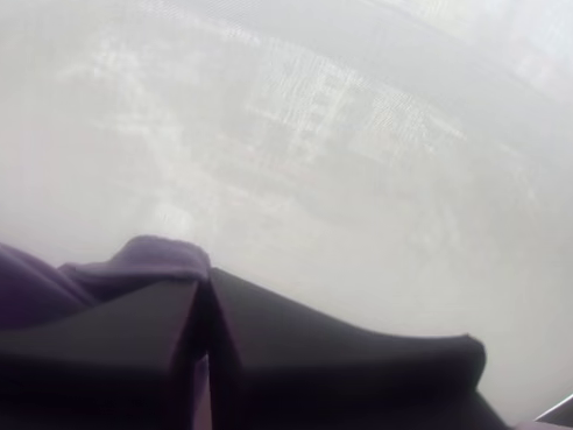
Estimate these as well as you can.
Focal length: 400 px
Query: Which of the point at (x=252, y=27) or the point at (x=149, y=318) is the shorter distance from the camera?
Result: the point at (x=149, y=318)
Query: Tell me the distance between the camera and the point at (x=501, y=296).
Result: 16.6 inches
Query: How far from the point at (x=501, y=296) is the point at (x=501, y=140)?
Result: 7.1 inches
Query: Range to the point at (x=529, y=215)?
Result: 15.3 inches
Query: Depth reading at the point at (x=197, y=35)?
Result: 12.7 inches
Query: What's the distance from my viewpoint to the point at (x=221, y=106)?
Result: 13.4 inches
Query: Estimate the distance from the camera to the point at (x=501, y=140).
Result: 14.4 inches
